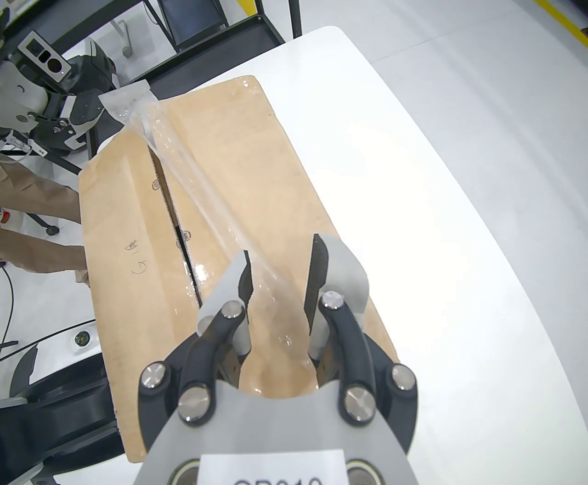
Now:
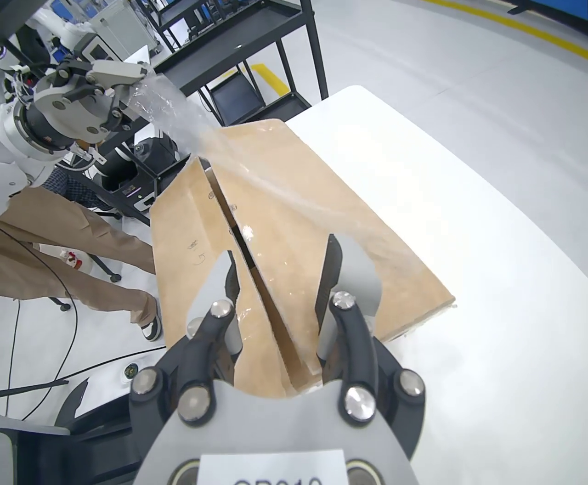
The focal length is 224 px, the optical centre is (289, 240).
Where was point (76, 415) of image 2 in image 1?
[30, 382]
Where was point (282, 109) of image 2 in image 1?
[246, 34]
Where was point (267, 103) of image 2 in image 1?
[229, 21]
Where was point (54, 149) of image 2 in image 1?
out of view
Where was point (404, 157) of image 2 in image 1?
[377, 132]
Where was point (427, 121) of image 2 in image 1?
[406, 73]
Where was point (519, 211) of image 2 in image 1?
[477, 209]
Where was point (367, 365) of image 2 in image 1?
on the gripper
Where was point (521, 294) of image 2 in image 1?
[461, 291]
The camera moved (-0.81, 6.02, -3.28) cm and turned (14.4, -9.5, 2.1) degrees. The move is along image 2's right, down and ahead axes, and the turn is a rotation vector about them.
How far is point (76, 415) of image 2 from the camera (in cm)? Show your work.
In image 1: (30, 382)
Lens distortion: too large to triangulate
Estimated depth ~ 56.1 cm
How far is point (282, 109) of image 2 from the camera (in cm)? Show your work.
In image 1: (246, 34)
Lens distortion: too large to triangulate
Estimated depth ~ 96.8 cm
